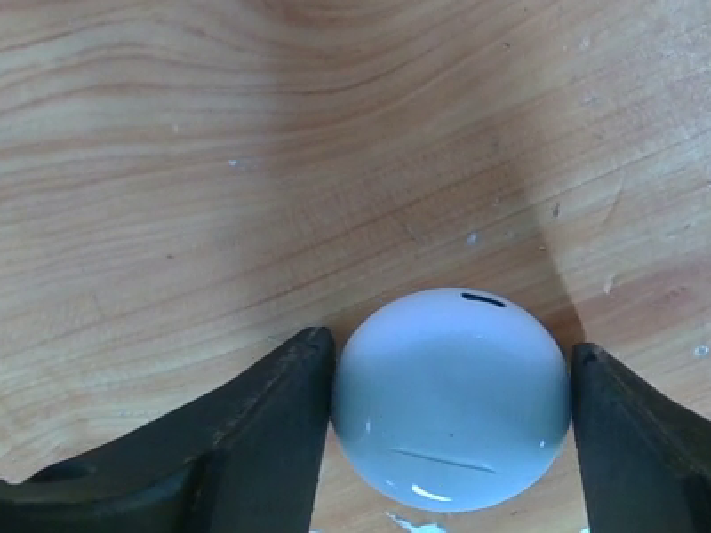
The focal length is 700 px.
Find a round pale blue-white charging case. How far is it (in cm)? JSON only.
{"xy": [452, 398], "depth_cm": 13.2}
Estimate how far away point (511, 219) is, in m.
0.139
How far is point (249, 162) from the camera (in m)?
0.136
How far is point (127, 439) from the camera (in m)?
0.089
